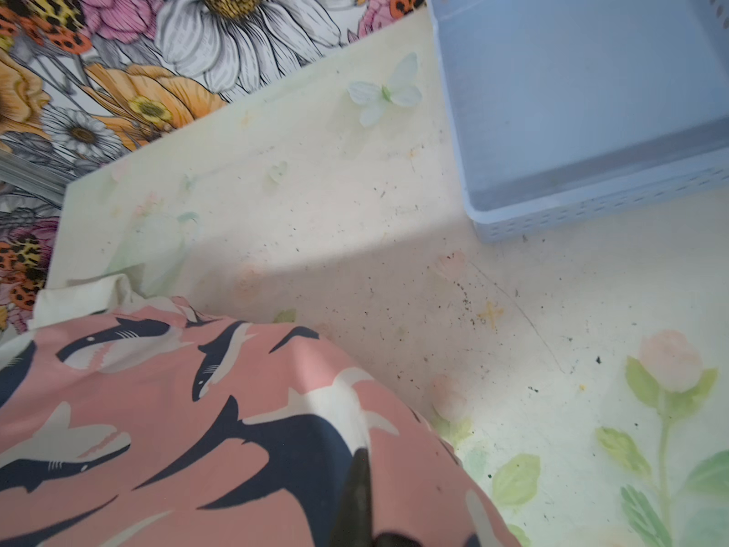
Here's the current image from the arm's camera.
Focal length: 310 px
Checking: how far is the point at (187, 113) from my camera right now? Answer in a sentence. Seen from the camera, the point at (187, 113) lies at a depth of 0.604 meters.
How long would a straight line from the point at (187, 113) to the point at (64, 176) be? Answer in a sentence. The 3D distance between the point at (187, 113) and the point at (64, 176) comes to 0.383 meters.
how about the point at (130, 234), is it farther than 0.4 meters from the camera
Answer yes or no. Yes.
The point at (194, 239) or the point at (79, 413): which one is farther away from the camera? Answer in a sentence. In terms of distance to the camera, between the point at (194, 239) and the point at (79, 413) the larger belongs to the point at (194, 239).
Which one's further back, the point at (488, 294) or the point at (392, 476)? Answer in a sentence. Of the pair the point at (488, 294) and the point at (392, 476), the one farther out is the point at (488, 294).
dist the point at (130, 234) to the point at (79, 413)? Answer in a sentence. Taking depth into account, the point at (130, 234) and the point at (79, 413) are 0.441 meters apart.
